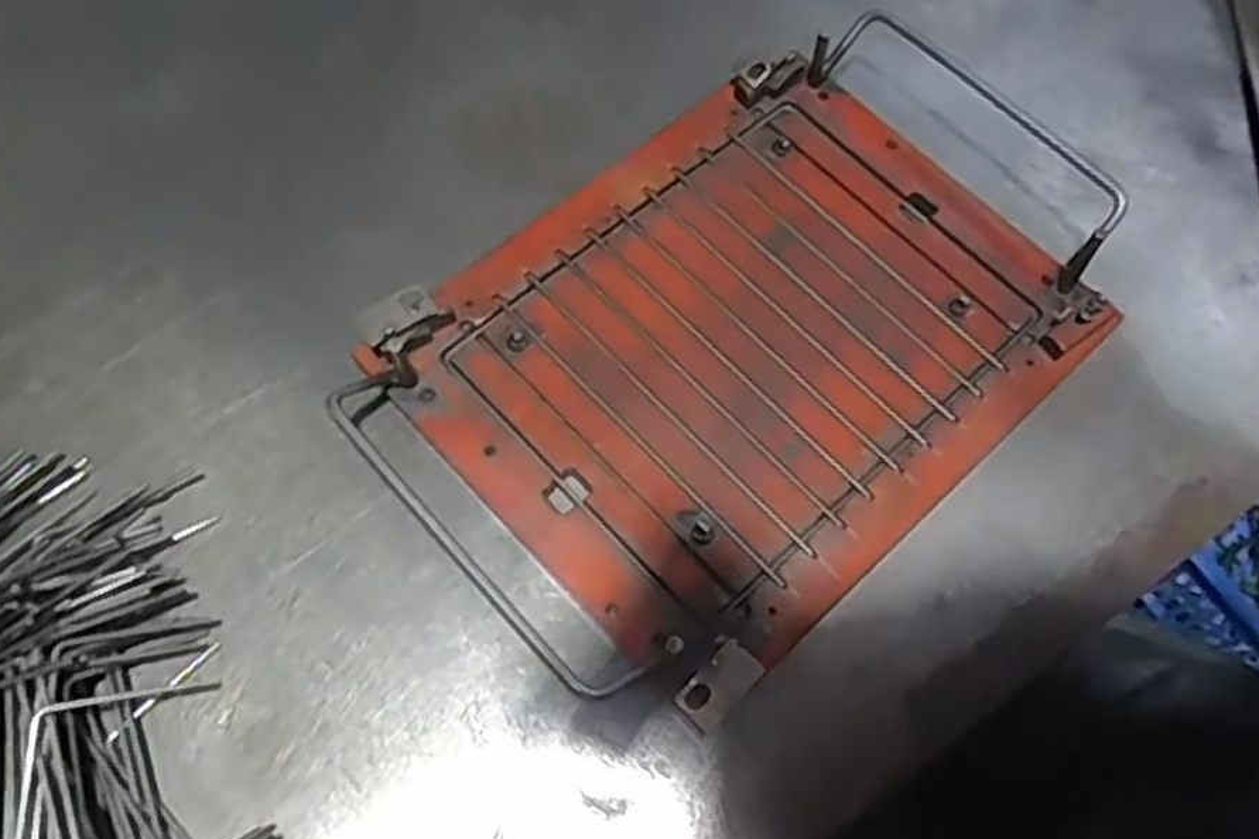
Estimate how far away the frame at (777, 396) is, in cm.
46.4
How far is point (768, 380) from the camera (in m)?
0.451
